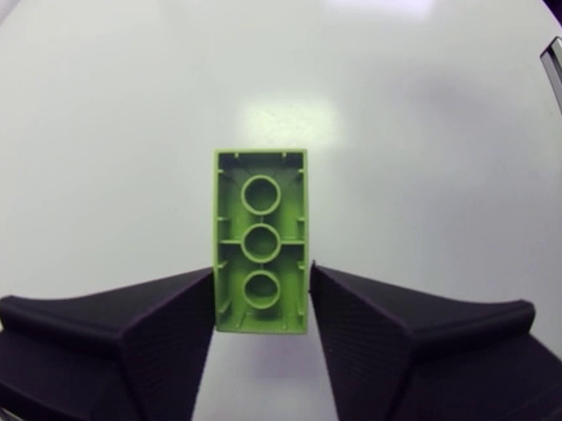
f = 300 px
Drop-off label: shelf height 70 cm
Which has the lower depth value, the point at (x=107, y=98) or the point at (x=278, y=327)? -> the point at (x=278, y=327)
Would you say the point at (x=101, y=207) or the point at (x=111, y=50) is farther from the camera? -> the point at (x=111, y=50)
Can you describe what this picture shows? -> A green plastic toy brick with its hollow underside facing the camera sits between two black gripper fingers above a shiny white surface.
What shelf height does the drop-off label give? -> The label gives a shelf height of 70 cm.
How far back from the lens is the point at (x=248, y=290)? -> about 9.7 cm
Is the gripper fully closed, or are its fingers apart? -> Fingers apart, partly open
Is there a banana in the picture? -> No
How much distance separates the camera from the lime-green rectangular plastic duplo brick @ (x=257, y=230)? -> about 9.8 cm
